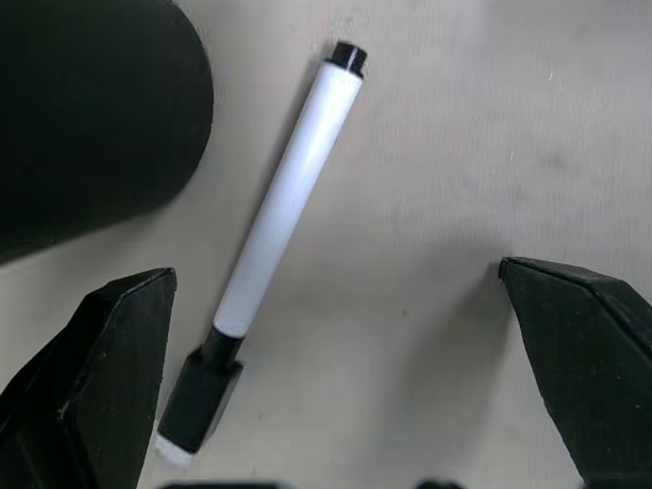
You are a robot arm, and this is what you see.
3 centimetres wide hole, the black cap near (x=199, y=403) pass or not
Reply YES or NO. YES
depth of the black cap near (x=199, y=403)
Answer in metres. 0.121 metres or so.
